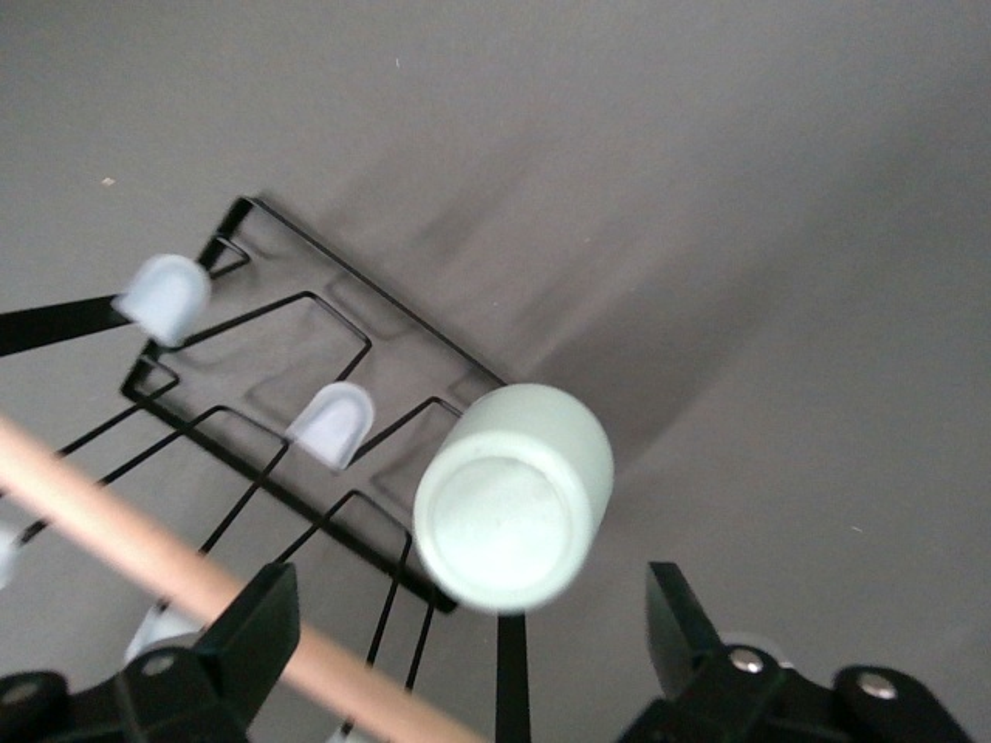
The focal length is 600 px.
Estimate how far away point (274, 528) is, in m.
0.347
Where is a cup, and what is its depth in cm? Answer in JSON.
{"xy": [514, 491], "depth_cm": 18.7}
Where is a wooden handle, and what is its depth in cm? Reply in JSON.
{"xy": [135, 545], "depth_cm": 15.8}
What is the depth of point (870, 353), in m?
0.332
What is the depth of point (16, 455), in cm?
15.3
